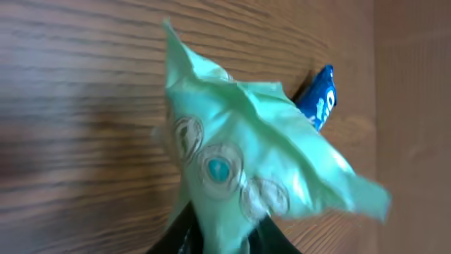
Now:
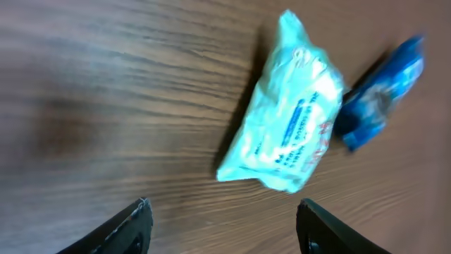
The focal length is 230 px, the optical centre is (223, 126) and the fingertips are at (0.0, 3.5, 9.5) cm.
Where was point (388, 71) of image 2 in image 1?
[307, 102]
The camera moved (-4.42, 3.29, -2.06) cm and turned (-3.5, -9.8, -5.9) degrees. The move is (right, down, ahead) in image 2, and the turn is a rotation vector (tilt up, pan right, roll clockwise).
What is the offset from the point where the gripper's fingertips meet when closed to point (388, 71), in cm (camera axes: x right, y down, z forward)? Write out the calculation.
Match in image 1: (307, 102)
Lens distortion: small
Without the rotation = (307, 102) rotated by (3.5, 9.8, 5.9) degrees = (359, 97)
Parallax in x = 359 − 388 = -29 px
Pixels from centre = 359 − 223 = 136 px
Depth = (focal length × move right − pixels from centre × move ahead) / parallax = (230 × (-4.42) − 136 × (-2.06)) / (-29) = (-1016.6 − (-280.16)) / (-29) = -736.44 / (-29) = 25.4 cm
Right of the camera ≈ 18.5 cm
Down from the camera ≈ -6.1 cm
From the fingertips = (right, down, depth) − fingertips = (18.5, -6.1, 25.4) − (0.0, 3.5, 9.5) = (18.5, -9.6, 15.9) cm
Is that point where the fingertips would close? no
